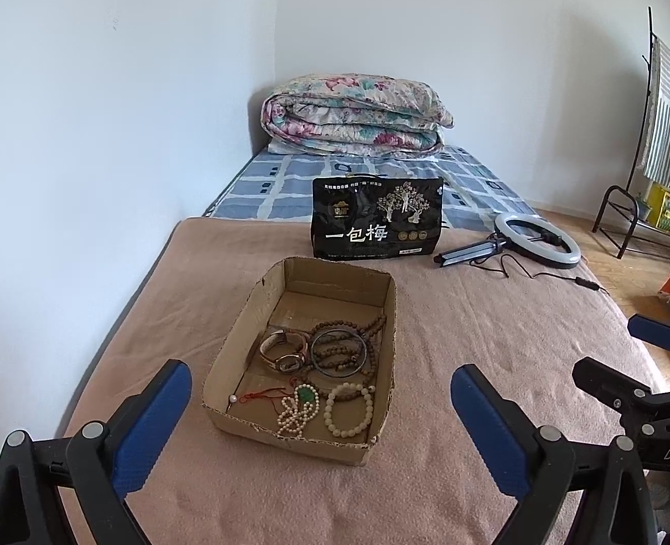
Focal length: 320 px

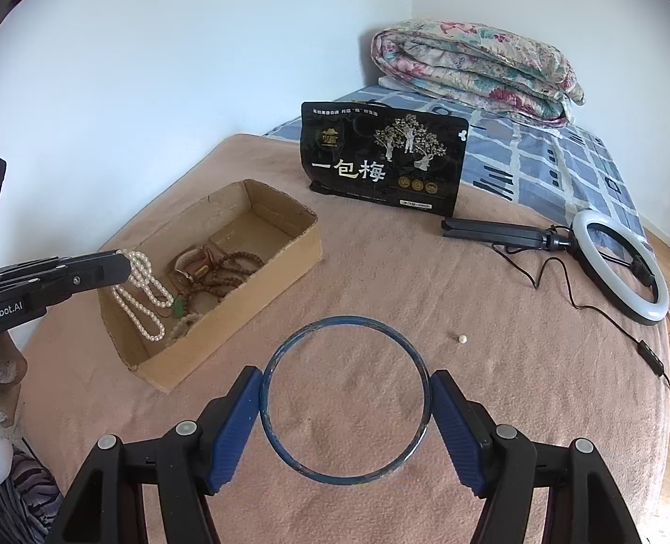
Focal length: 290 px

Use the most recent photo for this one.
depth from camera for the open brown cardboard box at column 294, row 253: Approx. 0.307 m
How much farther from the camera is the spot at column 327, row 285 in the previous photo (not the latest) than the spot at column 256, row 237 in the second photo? 0.077 m
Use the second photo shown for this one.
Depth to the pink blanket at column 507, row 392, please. Approx. 0.235 m
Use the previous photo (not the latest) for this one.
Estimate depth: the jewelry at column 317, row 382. Approx. 0.353 m
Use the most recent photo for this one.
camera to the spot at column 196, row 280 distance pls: Approx. 0.334 m
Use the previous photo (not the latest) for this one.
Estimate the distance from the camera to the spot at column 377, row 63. Approx. 1.347 m
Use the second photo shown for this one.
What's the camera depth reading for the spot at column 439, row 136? Approx. 0.331 m
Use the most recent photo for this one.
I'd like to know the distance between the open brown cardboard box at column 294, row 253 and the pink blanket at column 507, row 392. Approx. 0.263 m
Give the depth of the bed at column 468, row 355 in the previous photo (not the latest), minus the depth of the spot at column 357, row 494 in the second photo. 0.206 m
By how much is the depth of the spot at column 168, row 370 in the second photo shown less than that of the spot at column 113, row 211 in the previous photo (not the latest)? 0.160 m
